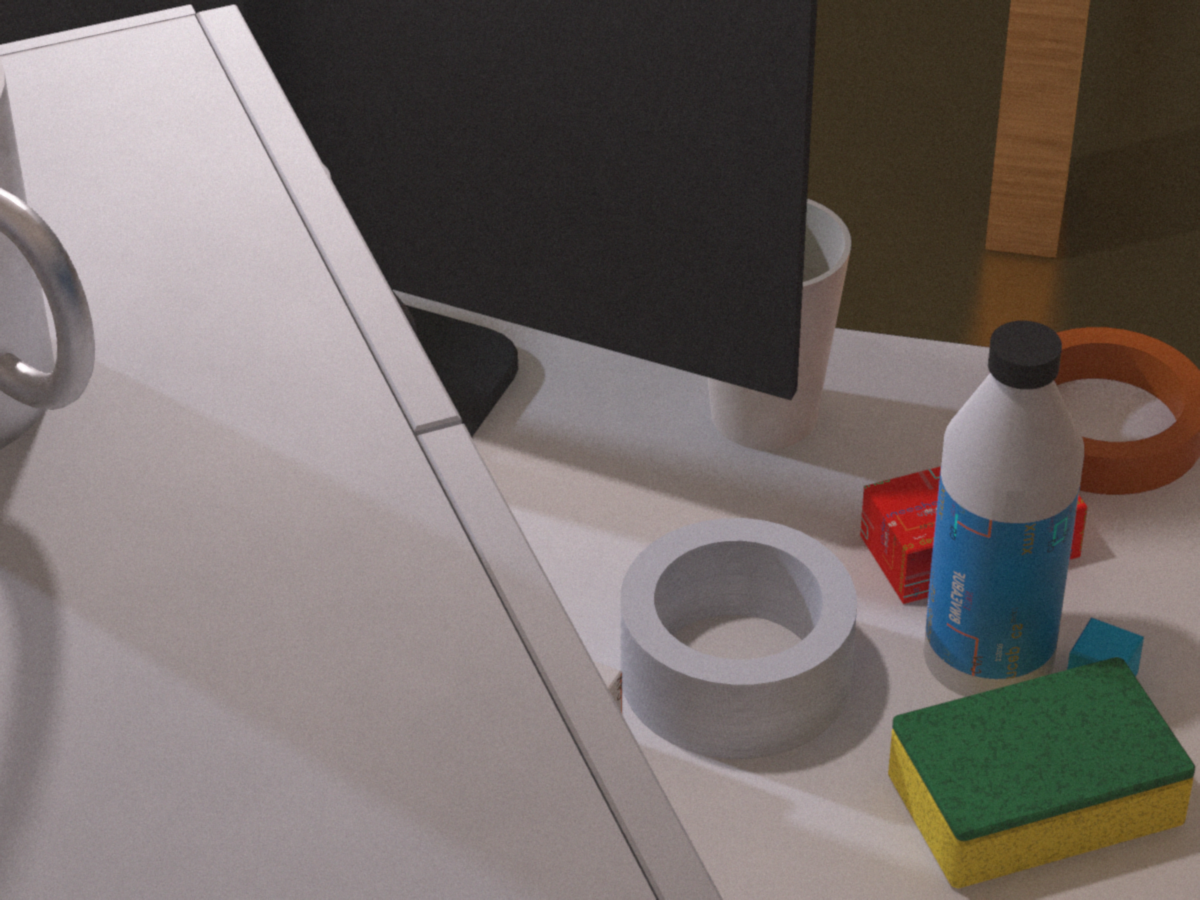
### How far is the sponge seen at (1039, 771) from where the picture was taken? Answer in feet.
4.0 ft

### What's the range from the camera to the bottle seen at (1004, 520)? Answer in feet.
4.0 ft

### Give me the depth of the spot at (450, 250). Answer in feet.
4.4 ft

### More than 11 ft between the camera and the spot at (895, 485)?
No

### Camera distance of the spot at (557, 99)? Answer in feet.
4.1 ft

